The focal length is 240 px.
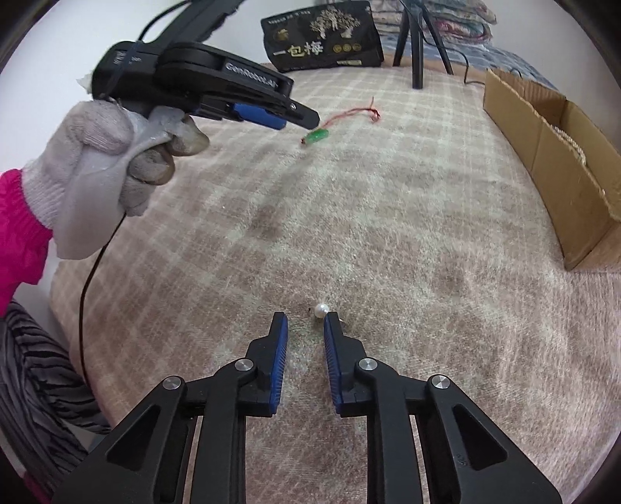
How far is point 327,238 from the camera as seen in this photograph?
15.6cm

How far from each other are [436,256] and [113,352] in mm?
273

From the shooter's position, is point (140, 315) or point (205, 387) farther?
point (140, 315)

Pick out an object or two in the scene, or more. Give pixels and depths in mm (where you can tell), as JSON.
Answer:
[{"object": "pendant", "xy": [316, 136], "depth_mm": 223}, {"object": "open brown cardboard box", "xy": [550, 140]}, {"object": "small white pearl-like bead", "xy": [322, 310]}]

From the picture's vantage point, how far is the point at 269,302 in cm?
14.4

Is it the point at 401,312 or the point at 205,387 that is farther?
the point at 401,312

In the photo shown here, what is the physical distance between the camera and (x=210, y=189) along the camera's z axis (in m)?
0.219

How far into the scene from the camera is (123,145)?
0.316 feet

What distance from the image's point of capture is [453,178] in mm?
156

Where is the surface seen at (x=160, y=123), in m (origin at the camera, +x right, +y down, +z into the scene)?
(-0.092, -0.085, 0.113)

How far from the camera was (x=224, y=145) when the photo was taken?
26.0cm

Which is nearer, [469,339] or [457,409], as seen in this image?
[457,409]

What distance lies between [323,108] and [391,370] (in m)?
0.292

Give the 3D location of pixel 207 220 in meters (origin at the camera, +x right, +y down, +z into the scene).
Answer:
(-0.086, -0.033, 0.197)

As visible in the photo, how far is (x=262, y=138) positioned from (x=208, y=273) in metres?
0.169

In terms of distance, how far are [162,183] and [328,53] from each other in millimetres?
420

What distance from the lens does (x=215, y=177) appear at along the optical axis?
0.227m

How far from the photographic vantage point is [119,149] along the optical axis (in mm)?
96
